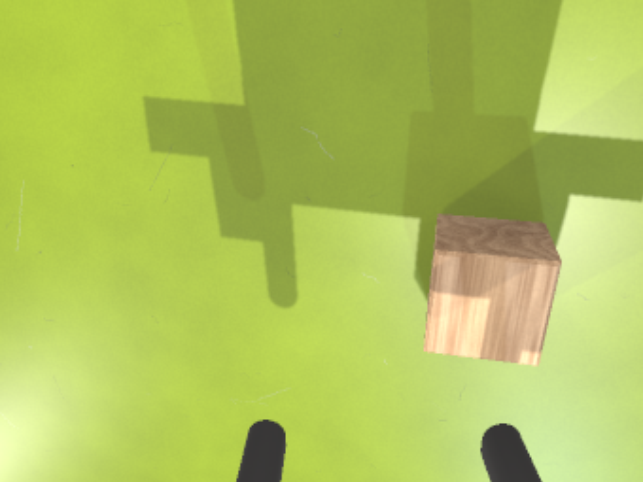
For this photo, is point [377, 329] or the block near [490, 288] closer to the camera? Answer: block near [490, 288]
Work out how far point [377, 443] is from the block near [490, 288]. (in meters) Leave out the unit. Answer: 0.080
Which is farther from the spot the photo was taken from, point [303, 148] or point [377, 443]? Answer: point [377, 443]
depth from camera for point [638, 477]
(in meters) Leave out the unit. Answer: 0.161
